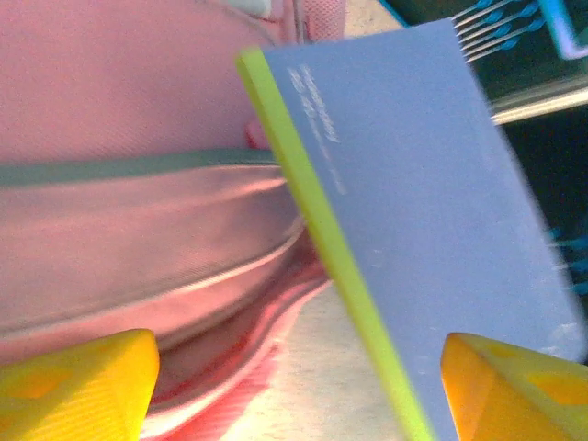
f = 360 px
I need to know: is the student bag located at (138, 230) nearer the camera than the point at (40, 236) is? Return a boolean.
False
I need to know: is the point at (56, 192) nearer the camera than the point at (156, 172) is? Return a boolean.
True
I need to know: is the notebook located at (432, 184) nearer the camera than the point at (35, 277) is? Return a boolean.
False
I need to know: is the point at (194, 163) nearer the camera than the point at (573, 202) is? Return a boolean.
True
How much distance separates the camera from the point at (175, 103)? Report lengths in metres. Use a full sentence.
As far as I can tell, the point at (175, 103) is 0.172 m from the camera.
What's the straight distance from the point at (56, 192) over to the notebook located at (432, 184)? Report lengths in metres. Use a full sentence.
The Euclidean distance from the point at (56, 192) to the notebook located at (432, 184) measures 0.157 m.
